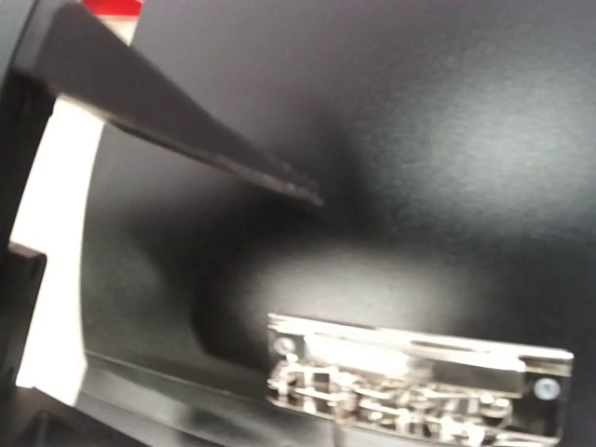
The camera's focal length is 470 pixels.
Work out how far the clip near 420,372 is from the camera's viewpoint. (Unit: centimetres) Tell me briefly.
That's 15.0cm.
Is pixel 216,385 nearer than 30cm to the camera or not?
Yes.
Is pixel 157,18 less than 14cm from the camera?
No.
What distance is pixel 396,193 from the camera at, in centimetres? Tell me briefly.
Pixel 396,193 sits about 16.5cm away.
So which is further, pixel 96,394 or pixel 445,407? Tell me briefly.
Pixel 96,394 lies farther out.
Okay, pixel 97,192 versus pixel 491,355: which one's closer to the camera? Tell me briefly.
The nearer one is pixel 491,355.
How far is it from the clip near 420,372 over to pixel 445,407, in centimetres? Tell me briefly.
approx 1.4cm
